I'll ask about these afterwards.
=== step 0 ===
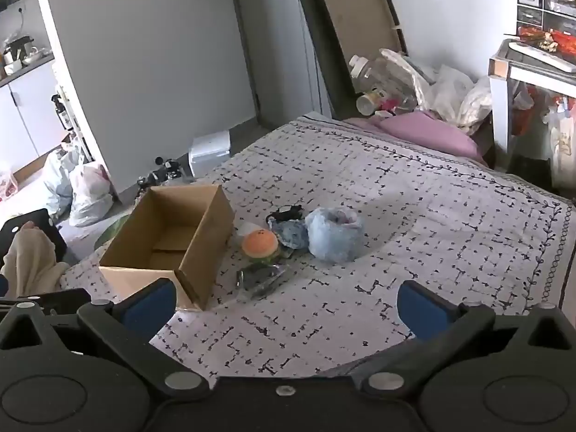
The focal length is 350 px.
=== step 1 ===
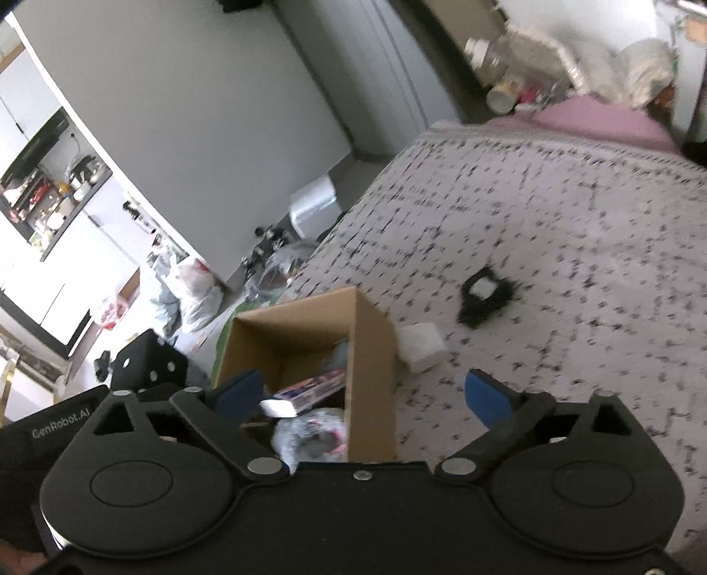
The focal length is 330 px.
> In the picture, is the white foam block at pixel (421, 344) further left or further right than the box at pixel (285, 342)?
right
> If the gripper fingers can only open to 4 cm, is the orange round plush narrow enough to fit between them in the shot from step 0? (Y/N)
N
